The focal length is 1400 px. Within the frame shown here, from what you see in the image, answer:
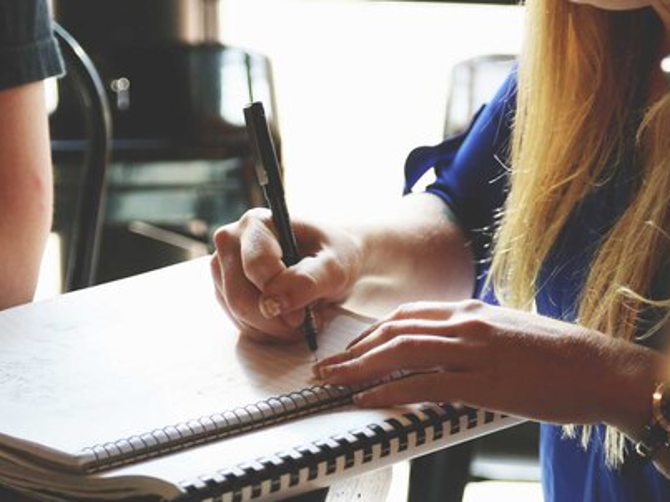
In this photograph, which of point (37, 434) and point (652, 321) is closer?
point (37, 434)

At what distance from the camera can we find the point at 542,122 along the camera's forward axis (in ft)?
4.31

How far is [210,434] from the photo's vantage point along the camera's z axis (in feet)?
3.11

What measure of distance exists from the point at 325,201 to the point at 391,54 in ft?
1.24

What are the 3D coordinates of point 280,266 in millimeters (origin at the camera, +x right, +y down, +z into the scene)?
(-44, 13, 1135)

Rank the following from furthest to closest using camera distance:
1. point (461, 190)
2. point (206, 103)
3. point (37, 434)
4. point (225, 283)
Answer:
1. point (206, 103)
2. point (461, 190)
3. point (225, 283)
4. point (37, 434)

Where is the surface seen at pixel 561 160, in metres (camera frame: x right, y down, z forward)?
(0.20, -0.08, 1.28)

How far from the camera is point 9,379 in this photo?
1029 millimetres

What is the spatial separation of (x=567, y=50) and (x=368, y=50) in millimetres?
1938

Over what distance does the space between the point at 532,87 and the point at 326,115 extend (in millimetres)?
2006

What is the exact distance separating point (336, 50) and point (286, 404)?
7.57 feet

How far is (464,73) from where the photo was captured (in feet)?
7.76

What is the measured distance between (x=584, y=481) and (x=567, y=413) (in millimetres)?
229

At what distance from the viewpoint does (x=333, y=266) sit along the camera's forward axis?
3.90ft

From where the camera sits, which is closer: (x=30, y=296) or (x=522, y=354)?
(x=522, y=354)

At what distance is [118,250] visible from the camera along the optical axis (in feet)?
10.3

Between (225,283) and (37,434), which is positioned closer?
(37,434)

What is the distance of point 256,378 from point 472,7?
6.97ft

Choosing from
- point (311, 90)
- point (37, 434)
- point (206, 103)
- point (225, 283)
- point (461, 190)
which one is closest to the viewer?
point (37, 434)

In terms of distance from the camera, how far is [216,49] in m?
2.74

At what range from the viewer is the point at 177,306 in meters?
1.19

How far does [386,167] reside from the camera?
3.37 metres

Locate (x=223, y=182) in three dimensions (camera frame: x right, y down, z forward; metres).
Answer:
(-0.22, -0.13, 2.73)
